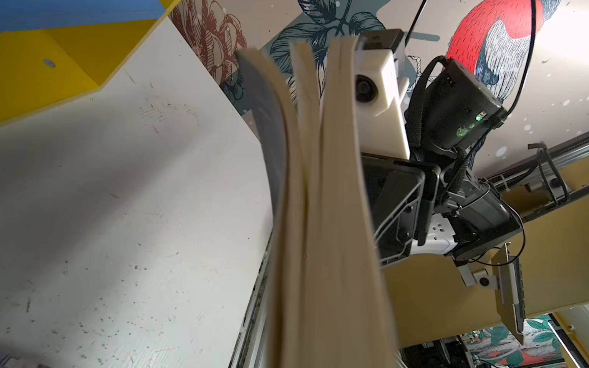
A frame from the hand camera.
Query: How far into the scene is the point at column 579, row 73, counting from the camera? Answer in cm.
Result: The depth is 52.8 centimeters.
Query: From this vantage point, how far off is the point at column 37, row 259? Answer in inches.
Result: It's 9.0 inches away.
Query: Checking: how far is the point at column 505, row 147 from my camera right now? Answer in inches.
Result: Approximately 24.9 inches.
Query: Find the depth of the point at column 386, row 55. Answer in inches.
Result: The depth is 5.8 inches.
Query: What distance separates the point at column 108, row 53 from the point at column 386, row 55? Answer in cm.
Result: Just about 32.5 centimeters.
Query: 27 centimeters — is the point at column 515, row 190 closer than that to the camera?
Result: No
